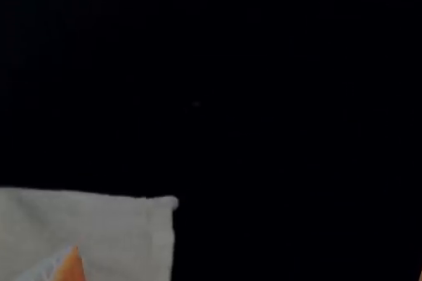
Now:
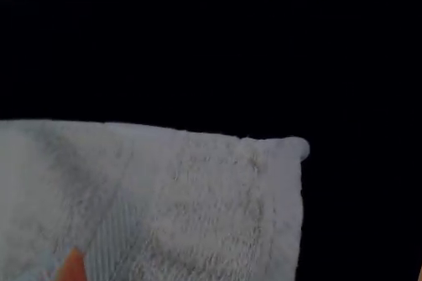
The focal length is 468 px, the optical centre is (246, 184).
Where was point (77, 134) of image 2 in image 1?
[39, 199]
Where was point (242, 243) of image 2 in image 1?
[139, 257]
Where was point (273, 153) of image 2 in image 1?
[157, 206]
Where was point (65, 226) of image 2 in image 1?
[34, 253]
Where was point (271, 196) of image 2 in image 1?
[156, 230]
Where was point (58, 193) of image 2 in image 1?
[28, 234]
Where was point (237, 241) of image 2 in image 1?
[136, 256]
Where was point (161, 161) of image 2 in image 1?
[92, 214]
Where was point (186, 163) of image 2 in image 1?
[107, 214]
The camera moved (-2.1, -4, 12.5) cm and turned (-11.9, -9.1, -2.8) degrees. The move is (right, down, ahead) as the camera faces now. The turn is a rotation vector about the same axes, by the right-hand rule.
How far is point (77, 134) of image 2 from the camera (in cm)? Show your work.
Match in image 1: (39, 199)
Lens distortion: too large to triangulate
Estimated depth ~ 22.0 cm
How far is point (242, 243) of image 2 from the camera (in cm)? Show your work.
Match in image 1: (139, 257)
Lens distortion: small
Without the rotation = (139, 257) rotated by (11.9, 9.1, 2.8) degrees = (215, 155)
Parallax in y = 155 - 243 = -88 px
Pixels from centre = 155 - 184 = -29 px
Depth = (focal length * move down - pixels from centre * move ahead) / parallax = (468 * (-4) - (-29) * 12.5) / (-88) = (-1872 - (-362.5)) / (-88) = -1509.5 / (-88) = 17.2 cm
